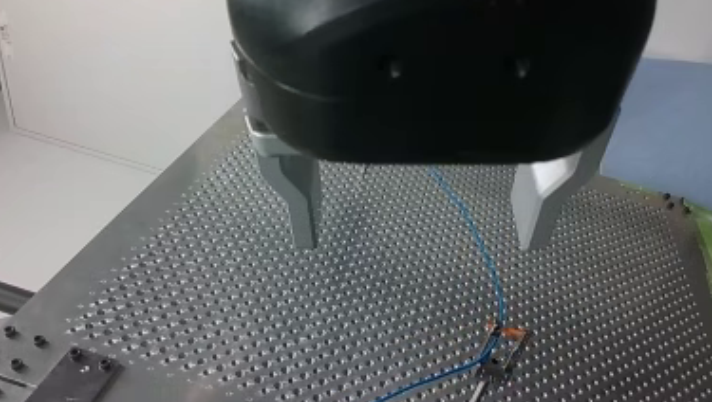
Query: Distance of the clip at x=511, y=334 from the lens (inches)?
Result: 18.6 inches
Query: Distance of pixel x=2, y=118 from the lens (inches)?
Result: 81.6 inches
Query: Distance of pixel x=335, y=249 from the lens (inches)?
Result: 29.6 inches
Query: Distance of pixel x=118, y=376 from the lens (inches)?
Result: 21.7 inches
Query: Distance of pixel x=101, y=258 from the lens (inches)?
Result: 26.3 inches
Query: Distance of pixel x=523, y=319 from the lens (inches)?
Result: 27.8 inches
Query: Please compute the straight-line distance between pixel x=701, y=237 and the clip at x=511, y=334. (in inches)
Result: 25.2 inches
